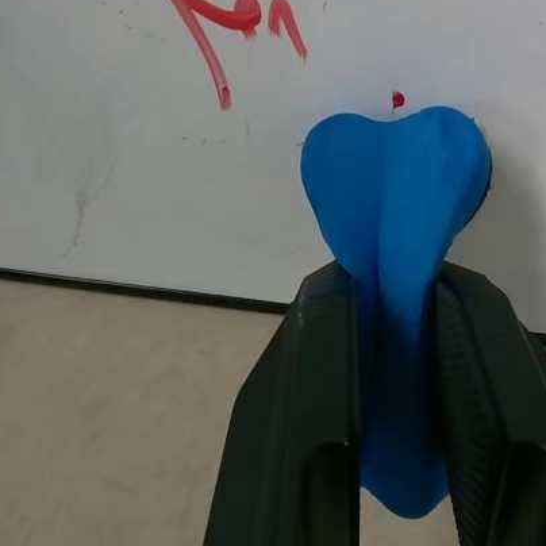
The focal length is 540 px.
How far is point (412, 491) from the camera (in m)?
0.086
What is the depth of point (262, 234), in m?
0.129
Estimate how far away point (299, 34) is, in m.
0.101
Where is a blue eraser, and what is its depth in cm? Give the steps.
Location: (395, 187)
Edge pixels: (392, 121), (422, 515)
Span in pixels = sqrt((422 - 392)**2 + (515 - 121)**2) = 395 px
Physical span ~ 6.8 cm
Depth = focal length * physical span / span in pixels = 540 * 6.8 / 395 = 9.3 cm
